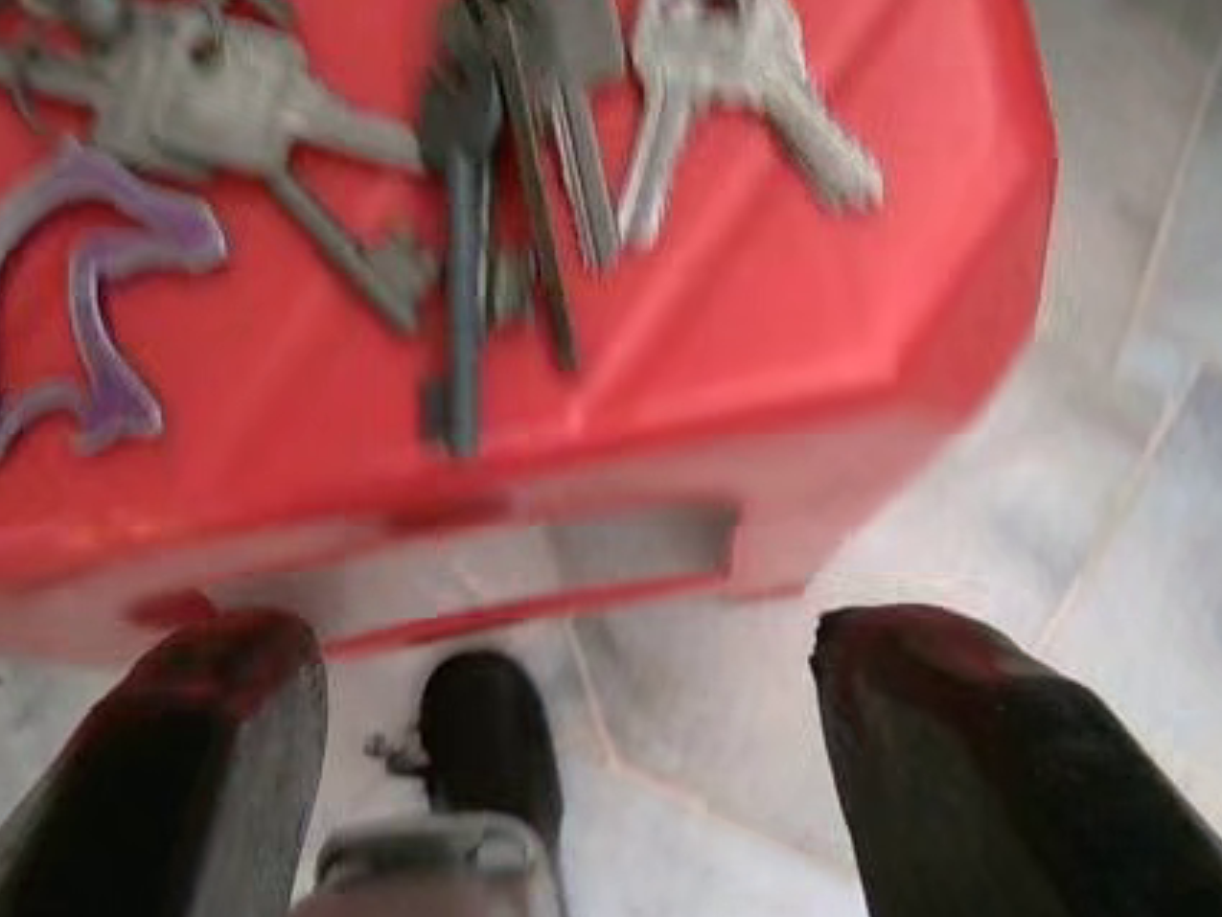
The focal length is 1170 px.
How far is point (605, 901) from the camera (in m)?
0.620
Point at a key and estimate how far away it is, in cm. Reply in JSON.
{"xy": [461, 104], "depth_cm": 19.2}
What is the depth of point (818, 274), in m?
0.197
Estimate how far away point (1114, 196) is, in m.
0.618
